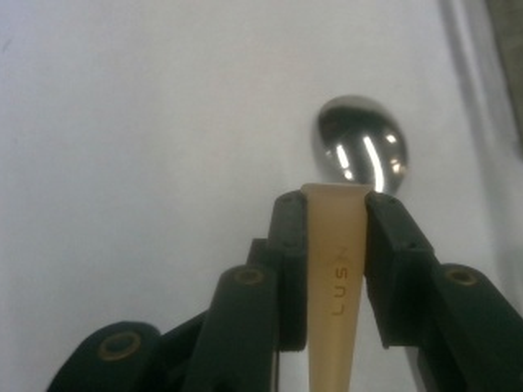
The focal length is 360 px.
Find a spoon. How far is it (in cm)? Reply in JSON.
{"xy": [362, 151], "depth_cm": 16.3}
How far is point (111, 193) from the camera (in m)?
0.144
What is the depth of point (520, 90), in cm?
17.0
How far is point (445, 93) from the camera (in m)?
0.175
